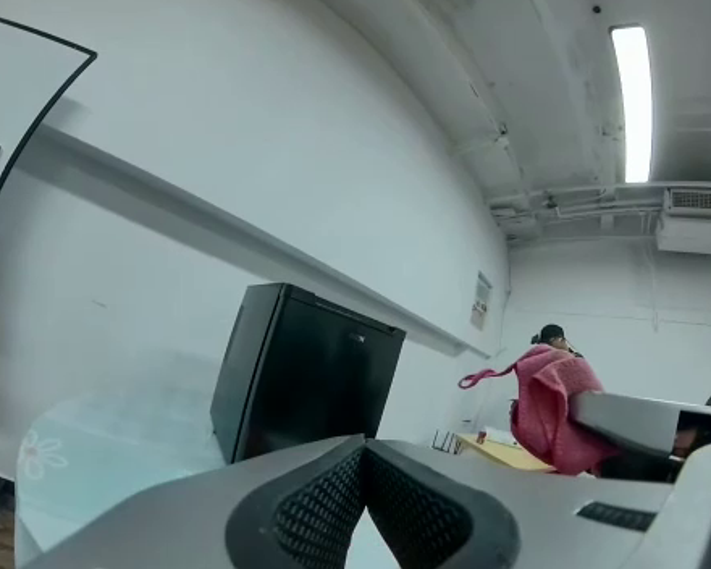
Question: Is the separation between the cloth at pixel <551, 408> and the camera under 3 inches? (yes/no)
Answer: No.

Question: Is the distance from the camera to pixel <382, 353> greater than the distance to pixel <414, 340>? (yes/no)
Answer: No.

Question: camera to pixel <514, 459> distance pls
Answer: Around 43 inches.

